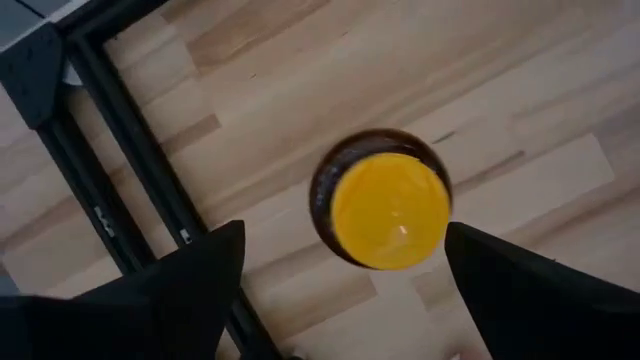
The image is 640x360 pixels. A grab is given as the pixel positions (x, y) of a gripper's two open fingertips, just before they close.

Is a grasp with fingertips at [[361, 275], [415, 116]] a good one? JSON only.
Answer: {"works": true}

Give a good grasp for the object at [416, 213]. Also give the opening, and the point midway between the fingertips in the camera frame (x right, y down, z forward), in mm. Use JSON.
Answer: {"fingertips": [[298, 241], [451, 140]], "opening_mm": 86, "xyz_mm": [24, 4, 153]}

